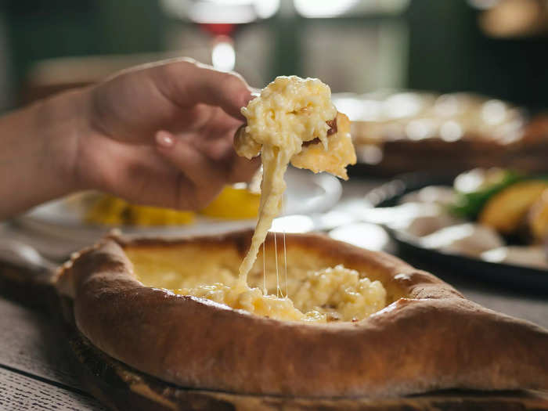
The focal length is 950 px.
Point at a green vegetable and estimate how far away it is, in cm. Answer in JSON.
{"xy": [482, 195], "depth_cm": 77.4}
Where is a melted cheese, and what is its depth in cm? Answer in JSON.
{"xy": [295, 305], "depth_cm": 48.1}
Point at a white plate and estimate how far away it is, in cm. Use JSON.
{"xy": [87, 233], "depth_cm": 72.6}
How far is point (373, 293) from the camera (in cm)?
47.1
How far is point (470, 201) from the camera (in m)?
0.779
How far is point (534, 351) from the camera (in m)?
0.413
